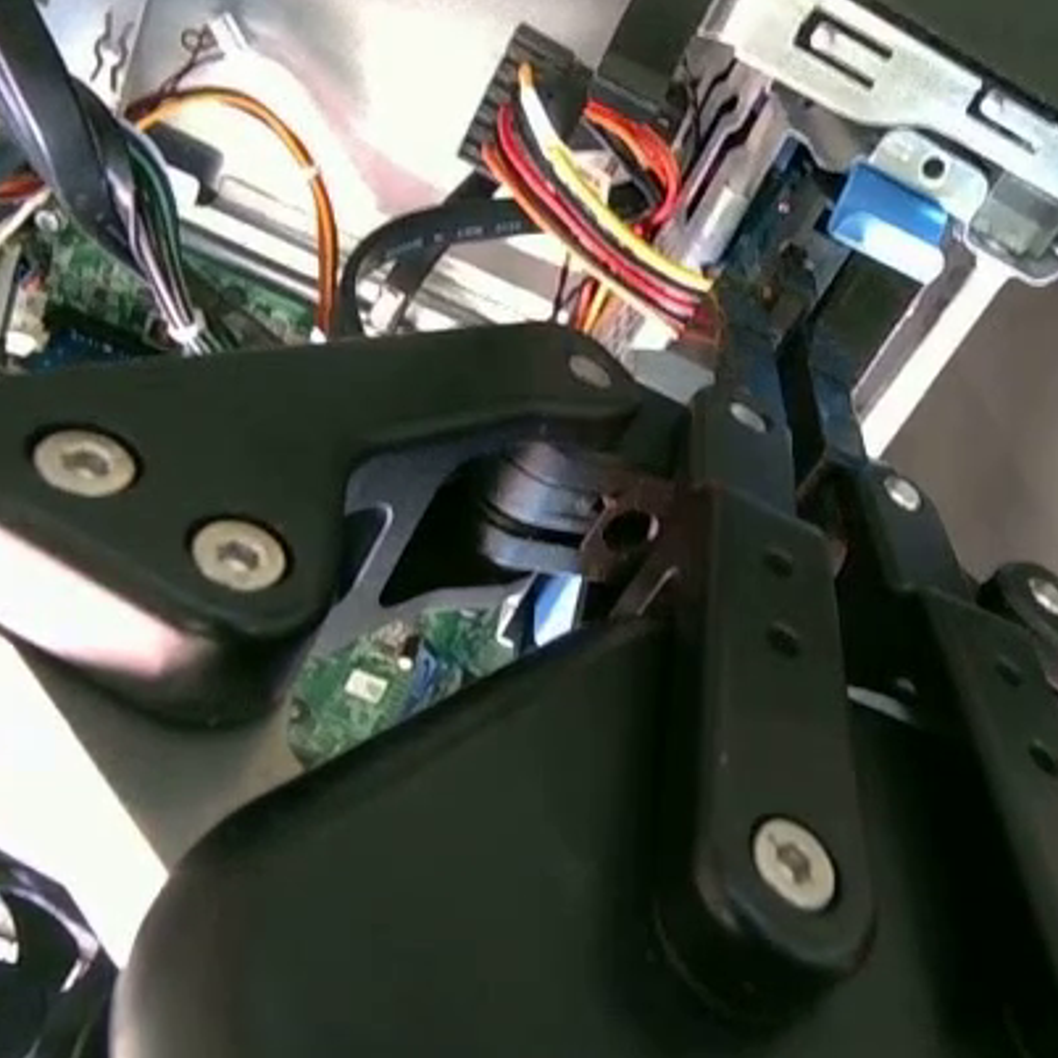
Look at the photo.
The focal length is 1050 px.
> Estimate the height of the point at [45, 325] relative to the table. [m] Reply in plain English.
It's 0.026 meters up.
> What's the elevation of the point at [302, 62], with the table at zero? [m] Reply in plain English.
It's 0.000 meters up.
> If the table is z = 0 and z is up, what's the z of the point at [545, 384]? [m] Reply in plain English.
Its height is 0.207 meters.
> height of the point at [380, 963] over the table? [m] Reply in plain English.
Its height is 0.267 meters.
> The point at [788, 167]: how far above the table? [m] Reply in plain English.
Its height is 0.142 meters.
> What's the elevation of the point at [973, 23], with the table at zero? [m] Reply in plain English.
Its height is 0.172 meters.
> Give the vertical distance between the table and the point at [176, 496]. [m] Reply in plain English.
Its height is 0.240 meters.
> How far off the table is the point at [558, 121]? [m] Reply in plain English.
It's 0.135 meters up.
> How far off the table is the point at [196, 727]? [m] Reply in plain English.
Its height is 0.250 meters.
